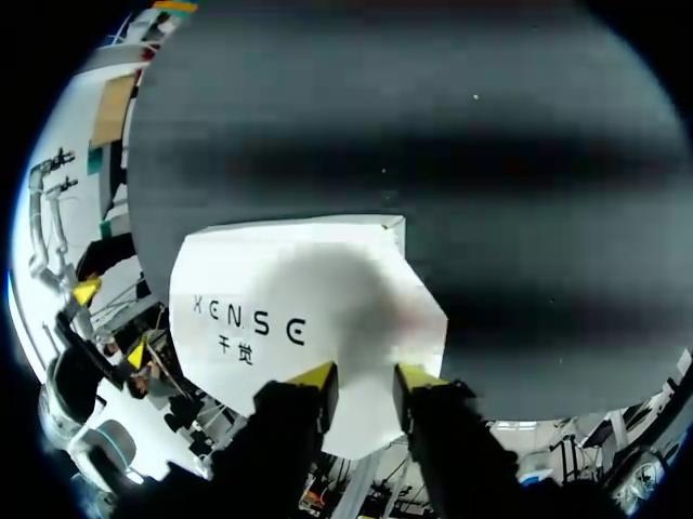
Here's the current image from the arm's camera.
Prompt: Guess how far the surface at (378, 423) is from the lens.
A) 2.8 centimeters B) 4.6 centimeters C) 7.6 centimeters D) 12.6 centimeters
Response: D

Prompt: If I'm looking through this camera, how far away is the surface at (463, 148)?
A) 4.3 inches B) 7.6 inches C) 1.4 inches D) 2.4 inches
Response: A

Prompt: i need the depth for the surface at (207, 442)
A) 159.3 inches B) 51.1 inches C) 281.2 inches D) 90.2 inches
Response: D

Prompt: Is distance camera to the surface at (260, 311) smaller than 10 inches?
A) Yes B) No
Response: A

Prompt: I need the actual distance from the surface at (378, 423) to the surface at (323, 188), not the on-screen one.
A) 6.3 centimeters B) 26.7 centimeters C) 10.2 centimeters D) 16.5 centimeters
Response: D

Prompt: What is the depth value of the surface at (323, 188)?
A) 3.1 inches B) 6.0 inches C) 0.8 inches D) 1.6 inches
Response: B

